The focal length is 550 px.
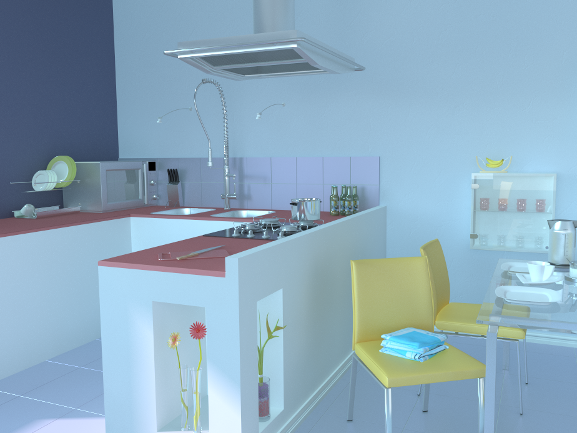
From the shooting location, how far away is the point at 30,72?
12.1 feet

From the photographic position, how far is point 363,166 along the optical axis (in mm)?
3636

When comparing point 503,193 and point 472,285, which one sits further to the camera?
point 472,285

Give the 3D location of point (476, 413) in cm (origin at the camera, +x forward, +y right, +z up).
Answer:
(243, 82, -87)

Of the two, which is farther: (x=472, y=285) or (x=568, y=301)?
(x=472, y=285)

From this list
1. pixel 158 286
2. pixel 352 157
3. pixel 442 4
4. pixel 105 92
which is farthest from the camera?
pixel 105 92

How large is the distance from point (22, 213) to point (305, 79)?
80.1 inches

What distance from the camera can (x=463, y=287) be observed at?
347 centimetres

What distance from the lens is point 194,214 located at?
366 centimetres

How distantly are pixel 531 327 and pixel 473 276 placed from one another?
1.72 m

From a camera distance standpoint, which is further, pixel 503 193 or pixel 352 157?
pixel 352 157

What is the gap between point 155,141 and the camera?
14.2 ft

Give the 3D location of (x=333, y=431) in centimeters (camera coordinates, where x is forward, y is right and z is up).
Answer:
(229, 19, -89)

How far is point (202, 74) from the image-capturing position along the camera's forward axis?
4082 mm

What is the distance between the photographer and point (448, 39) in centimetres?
335

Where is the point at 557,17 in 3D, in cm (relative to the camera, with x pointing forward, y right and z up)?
(310, 152, 112)

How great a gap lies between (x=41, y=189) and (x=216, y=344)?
2250mm

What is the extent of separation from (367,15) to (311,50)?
1.33m

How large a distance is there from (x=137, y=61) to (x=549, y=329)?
361cm

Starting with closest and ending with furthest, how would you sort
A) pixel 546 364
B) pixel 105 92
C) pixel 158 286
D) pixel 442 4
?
pixel 158 286, pixel 546 364, pixel 442 4, pixel 105 92

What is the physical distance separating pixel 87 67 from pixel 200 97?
2.88 ft

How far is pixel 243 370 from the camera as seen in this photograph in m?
1.89

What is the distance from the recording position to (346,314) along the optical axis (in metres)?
2.91
